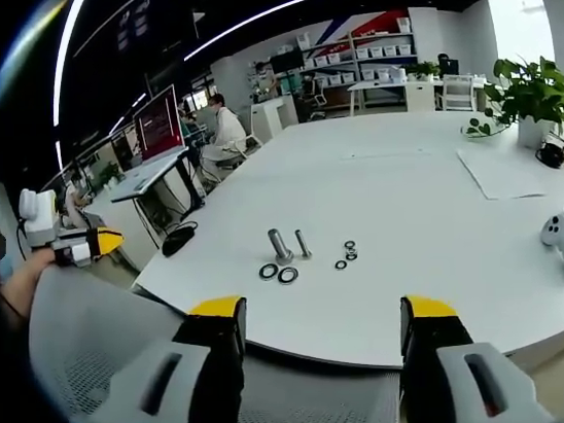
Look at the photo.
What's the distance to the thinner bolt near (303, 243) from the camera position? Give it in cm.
36.3 centimeters
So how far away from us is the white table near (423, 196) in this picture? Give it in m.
0.393 meters
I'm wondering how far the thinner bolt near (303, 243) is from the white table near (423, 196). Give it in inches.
11.0 inches
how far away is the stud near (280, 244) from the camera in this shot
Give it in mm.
359 millimeters
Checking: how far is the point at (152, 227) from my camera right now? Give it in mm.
1897 millimeters
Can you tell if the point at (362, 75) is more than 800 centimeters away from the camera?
No
